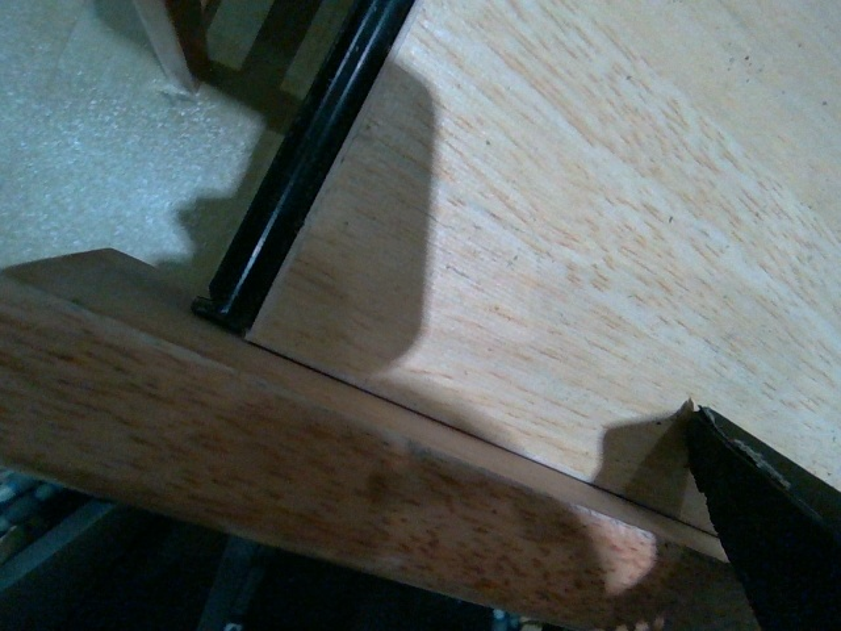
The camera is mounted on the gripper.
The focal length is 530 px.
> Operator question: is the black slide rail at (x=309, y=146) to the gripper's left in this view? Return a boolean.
True
